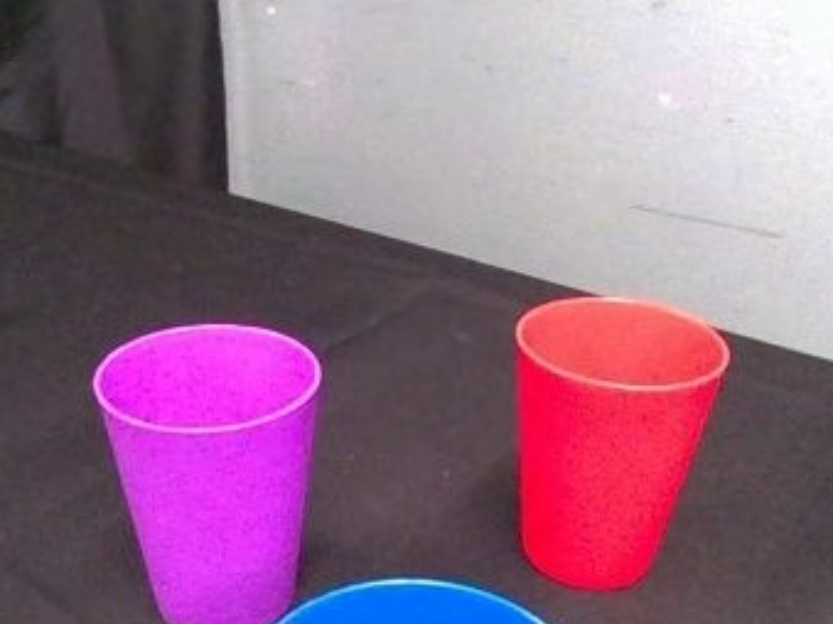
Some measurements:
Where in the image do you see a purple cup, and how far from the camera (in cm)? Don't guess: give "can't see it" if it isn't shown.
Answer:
column 210, row 470, 25.4 cm
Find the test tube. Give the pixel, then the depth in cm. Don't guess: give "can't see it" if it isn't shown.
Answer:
can't see it
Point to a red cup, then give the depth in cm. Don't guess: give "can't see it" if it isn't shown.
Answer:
column 622, row 436, 28.0 cm
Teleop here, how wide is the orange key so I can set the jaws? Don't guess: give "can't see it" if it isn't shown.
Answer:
can't see it
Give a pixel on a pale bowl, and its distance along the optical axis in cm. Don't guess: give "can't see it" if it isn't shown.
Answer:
can't see it
